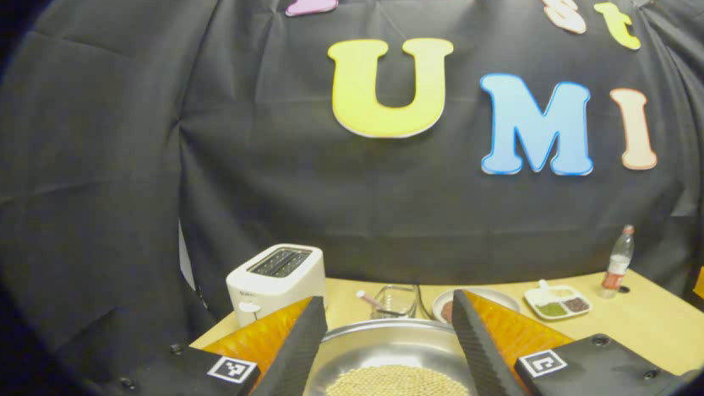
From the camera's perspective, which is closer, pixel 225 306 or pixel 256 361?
pixel 256 361

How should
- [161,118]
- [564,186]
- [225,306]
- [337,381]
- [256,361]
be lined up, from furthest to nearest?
[225,306] → [161,118] → [564,186] → [337,381] → [256,361]

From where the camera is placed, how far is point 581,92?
56.2 centimetres

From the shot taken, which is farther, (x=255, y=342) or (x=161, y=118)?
(x=161, y=118)

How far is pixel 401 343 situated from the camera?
372mm

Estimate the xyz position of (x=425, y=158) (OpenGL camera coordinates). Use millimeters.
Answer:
(194, 119, -688)

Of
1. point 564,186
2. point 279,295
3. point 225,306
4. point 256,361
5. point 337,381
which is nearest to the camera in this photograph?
point 256,361

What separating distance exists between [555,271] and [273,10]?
4.528ft

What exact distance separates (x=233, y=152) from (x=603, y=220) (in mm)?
1210

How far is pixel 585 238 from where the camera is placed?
0.60 metres

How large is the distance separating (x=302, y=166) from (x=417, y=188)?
0.33 metres

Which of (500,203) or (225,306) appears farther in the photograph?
(225,306)

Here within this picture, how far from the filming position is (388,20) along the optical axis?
655mm

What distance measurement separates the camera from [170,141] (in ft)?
2.36

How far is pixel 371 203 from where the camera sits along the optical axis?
0.73 meters

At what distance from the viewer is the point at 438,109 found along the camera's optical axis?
66.1 centimetres

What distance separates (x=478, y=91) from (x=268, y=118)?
0.62 meters

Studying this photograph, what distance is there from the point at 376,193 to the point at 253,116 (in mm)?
457

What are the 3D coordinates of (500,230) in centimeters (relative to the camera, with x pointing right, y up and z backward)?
(41.2, -11.2, -66.8)

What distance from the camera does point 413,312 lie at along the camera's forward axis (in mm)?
519

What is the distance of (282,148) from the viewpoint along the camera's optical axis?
0.75 meters

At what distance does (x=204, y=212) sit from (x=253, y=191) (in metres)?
0.21

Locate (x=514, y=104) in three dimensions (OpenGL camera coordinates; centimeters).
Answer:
(45.7, 30.0, -62.2)
